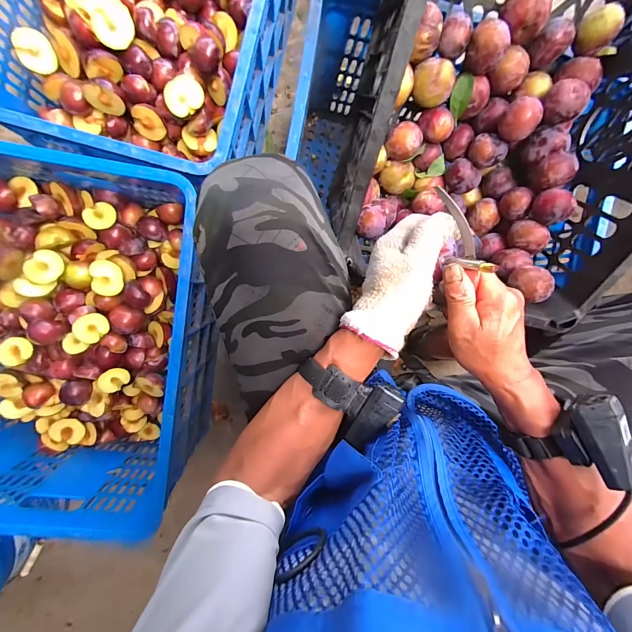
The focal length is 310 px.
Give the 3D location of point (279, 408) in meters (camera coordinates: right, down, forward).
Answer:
(-0.036, 0.090, 0.305)

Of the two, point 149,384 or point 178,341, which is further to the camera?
point 149,384

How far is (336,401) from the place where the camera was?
30.6cm

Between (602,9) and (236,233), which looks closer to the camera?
(236,233)

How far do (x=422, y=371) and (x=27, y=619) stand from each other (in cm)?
106.2

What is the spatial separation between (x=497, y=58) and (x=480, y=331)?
0.388 m

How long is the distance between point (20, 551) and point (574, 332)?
1008 millimetres

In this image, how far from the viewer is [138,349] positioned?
22.50 inches

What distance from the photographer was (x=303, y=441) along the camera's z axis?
309 millimetres

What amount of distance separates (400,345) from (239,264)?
0.577 feet

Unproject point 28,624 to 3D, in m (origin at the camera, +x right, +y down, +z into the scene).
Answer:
(-0.667, 0.715, 0.724)

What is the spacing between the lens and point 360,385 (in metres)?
0.320

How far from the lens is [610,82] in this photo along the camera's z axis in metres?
0.428

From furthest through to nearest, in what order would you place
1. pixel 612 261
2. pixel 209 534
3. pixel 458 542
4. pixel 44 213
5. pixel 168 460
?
pixel 44 213 → pixel 168 460 → pixel 612 261 → pixel 209 534 → pixel 458 542

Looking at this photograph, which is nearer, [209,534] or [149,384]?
[209,534]

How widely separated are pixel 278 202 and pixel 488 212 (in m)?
0.397

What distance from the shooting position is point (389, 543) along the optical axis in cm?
19.8

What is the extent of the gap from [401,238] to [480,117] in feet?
1.088

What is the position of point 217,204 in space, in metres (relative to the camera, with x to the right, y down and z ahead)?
(-0.083, -0.095, 0.265)

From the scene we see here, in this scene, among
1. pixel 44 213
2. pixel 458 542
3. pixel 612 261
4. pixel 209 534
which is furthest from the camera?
pixel 44 213

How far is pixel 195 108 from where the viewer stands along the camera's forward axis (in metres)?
0.501

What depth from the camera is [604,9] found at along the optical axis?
0.400m

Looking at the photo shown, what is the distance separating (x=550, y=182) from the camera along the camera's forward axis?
17.28 inches
